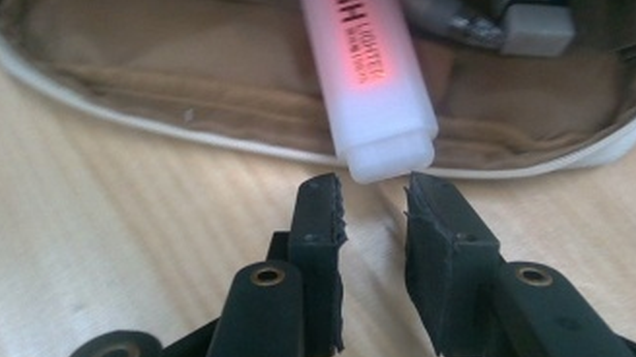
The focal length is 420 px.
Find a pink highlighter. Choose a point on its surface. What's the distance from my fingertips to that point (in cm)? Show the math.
Where the fingertips would meet: pixel (370, 208), depth: about 11.2 cm
Pink highlighter: pixel (363, 59), depth: about 11.2 cm
Forward = object depth - fingertip depth = 11.2 - 11.2 = 0.0 cm
Right of the fingertips: about -0.2 cm
Down from the fingertips: about -4.0 cm
Total distance = sqrt(forward^2 + right^2 + down^2) = sqrt(0.0^2 + (-0.2)^2 + (-4.0)^2) = 4.0 cm
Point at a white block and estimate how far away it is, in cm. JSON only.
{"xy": [534, 14], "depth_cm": 12.6}
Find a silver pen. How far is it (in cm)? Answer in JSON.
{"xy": [441, 10], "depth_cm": 12.5}
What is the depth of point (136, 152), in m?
0.129
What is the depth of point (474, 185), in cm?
12.3
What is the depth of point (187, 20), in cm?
13.9
